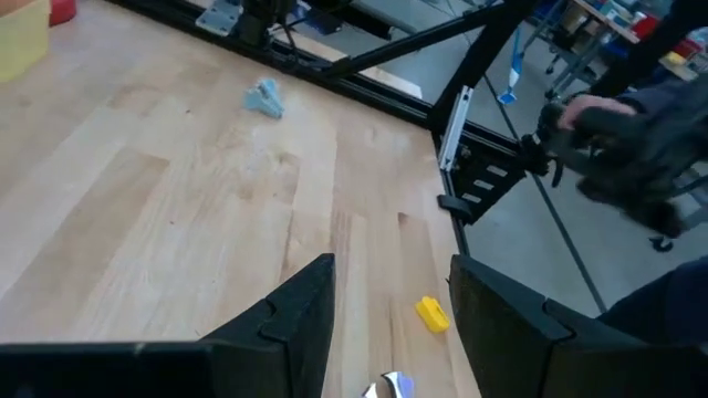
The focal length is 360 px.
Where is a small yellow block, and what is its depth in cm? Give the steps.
Position in the image: (431, 313)
Edge pixels: (423, 300), (443, 330)
Span in the image = √((443 - 423)² + (330 - 300)²) = 36 px
Actual span ≈ 3.6 cm
Distance from the camera = focal length · actual span / span in the image = 360 · 3.6 / 36 = 36.0 cm
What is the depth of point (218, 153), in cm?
42.5
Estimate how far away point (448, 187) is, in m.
0.586
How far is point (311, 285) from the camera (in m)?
0.082
